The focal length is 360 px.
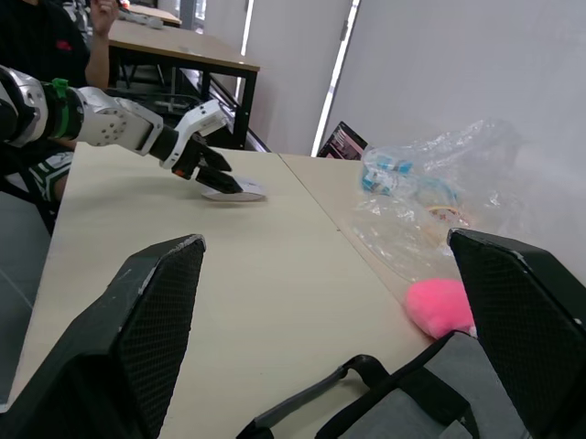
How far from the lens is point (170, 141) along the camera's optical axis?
1.587ft

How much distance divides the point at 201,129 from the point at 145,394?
1.567ft

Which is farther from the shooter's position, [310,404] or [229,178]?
[229,178]

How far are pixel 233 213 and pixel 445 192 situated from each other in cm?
41.7

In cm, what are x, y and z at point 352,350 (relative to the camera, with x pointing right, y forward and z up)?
(5.7, 35.7, -13.3)

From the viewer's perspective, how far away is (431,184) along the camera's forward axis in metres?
0.71

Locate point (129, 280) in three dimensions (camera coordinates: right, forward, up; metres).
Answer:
(-0.031, 0.068, -0.012)

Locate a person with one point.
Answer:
(46, 36)

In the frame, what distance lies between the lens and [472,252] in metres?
0.09

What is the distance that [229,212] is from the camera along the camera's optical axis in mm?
529

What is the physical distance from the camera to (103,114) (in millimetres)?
420

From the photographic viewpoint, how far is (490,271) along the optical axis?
0.08 meters

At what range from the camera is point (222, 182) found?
530mm

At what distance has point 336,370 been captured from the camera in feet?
1.06

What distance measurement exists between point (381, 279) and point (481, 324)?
402 millimetres

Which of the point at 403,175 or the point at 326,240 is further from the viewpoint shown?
the point at 403,175

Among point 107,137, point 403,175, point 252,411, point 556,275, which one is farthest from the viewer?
point 403,175

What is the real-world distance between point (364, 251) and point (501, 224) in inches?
7.32
